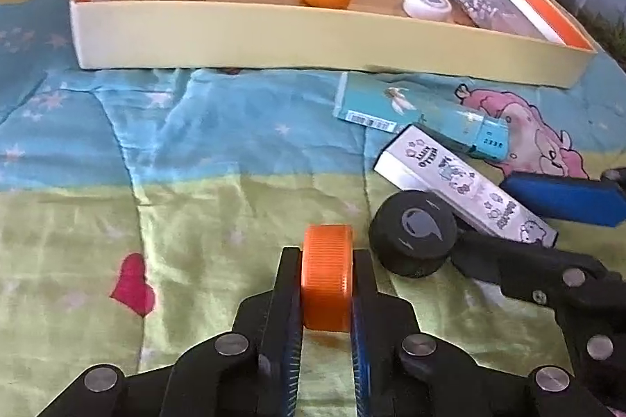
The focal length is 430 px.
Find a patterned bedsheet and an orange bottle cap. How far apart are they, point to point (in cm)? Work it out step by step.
Patterned bedsheet: at (65, 218), depth ≈ 11.8 cm
Orange bottle cap: at (327, 245), depth ≈ 10.8 cm
Offset across the image ≈ 8.5 cm
Depth offset = 11.8 - 10.8 = 1.0 cm
Total distance = √(offset across the image² + depth offset²) = √(8.5² + 1.0²) = 8.6 cm
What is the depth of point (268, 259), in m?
0.13
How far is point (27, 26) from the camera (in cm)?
17.0
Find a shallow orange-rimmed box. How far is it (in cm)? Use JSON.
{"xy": [115, 32], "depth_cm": 15.3}
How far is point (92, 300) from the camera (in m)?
0.10
